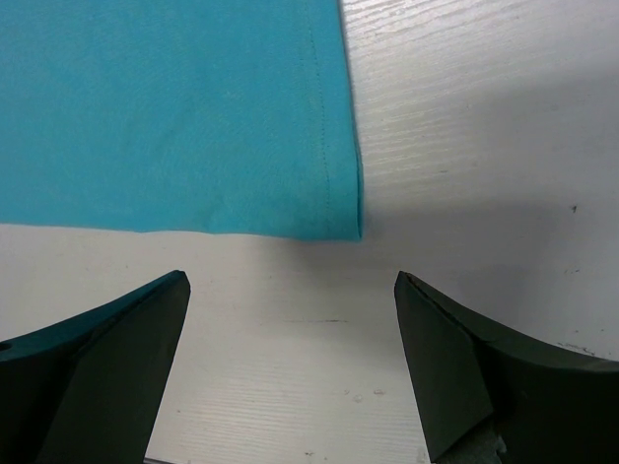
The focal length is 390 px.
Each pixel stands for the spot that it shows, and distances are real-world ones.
The distance from the spot at pixel (147, 137) to the spot at pixel (141, 374) is 135 mm.
The actual distance between the spot at pixel (73, 238) and the spot at pixel (420, 94) is close to 236 mm.
In camera coordinates, the spot at pixel (141, 374) has a depth of 107 mm.
From the lens, the spot at pixel (73, 238) is about 258 mm away.
